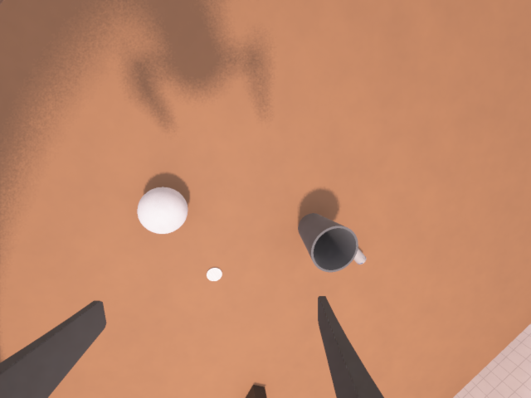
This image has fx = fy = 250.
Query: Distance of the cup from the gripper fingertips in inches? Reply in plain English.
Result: The gap from the gripper tips to the cup is around 10.9 inches.
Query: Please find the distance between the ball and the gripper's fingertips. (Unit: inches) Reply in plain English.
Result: Measured from the fingertips, the ball is 7.4 inches away.
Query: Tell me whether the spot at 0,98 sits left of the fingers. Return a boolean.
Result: True
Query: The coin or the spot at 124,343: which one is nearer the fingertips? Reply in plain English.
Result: Relative to the fingertips, the closer of the coin and the spot at 124,343 is the coin.
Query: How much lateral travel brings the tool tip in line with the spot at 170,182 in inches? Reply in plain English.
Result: The left/right displacement of the spot at 170,182 relative to the tool tip is 4.1 inches left.
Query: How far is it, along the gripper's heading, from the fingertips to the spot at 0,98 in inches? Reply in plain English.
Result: For the fingertips to be even with the spot at 0,98, the arm must advance 6.8 inches.
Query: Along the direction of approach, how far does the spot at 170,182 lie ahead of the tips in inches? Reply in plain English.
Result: Ignoring sideways offset, the spot at 170,182 is ahead of the fingertips along the gripper's pointing direction by 8.6 inches.
